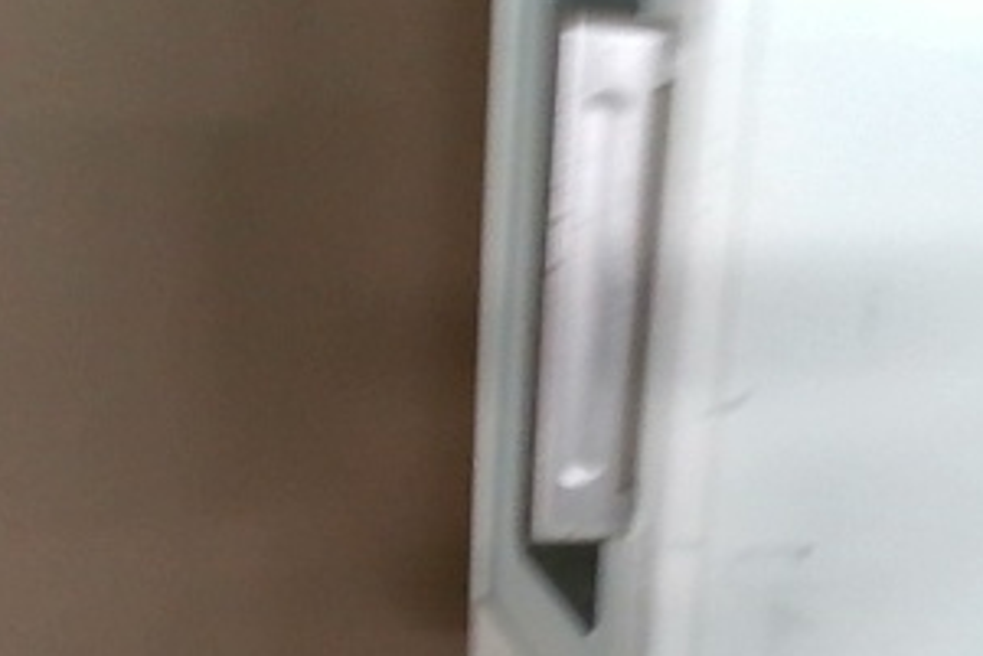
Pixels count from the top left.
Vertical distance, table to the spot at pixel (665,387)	20 centimeters
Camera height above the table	49 centimeters
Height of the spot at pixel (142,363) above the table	0 centimeters
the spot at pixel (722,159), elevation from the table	20 centimeters
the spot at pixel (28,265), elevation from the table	0 centimeters
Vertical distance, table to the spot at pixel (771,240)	21 centimeters
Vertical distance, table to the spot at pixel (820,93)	21 centimeters
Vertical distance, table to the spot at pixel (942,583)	21 centimeters
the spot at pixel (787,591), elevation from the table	20 centimeters
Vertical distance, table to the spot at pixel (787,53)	21 centimeters
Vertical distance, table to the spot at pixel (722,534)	20 centimeters
